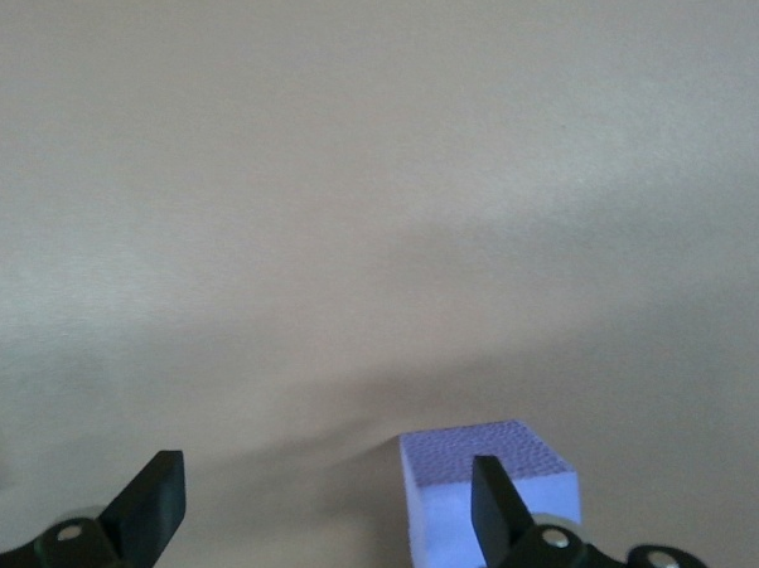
| fingertip distance (the purple block) | 2.3 inches |
